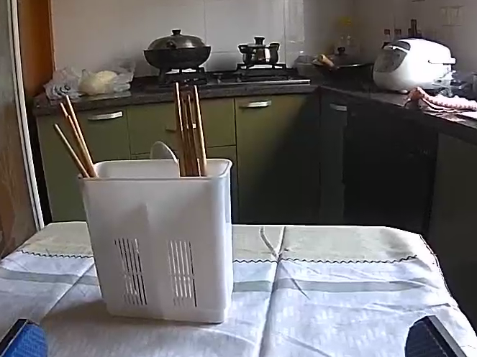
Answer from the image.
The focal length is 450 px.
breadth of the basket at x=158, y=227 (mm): 139
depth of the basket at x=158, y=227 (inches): 16.0
